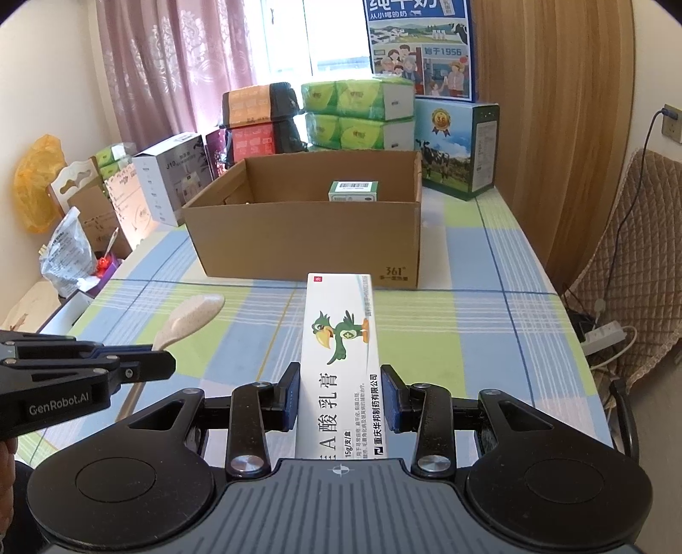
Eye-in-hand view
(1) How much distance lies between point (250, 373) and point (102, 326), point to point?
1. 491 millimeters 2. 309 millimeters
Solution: 2. 309 millimeters
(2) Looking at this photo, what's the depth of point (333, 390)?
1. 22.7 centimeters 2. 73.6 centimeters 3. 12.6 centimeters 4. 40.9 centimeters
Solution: 3. 12.6 centimeters
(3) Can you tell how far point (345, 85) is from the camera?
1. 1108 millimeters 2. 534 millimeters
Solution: 2. 534 millimeters
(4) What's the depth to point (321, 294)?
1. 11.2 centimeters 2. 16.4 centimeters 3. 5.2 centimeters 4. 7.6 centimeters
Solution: 2. 16.4 centimeters
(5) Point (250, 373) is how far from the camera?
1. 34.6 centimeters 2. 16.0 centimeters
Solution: 1. 34.6 centimeters
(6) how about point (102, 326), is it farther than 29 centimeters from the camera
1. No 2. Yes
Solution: 2. Yes
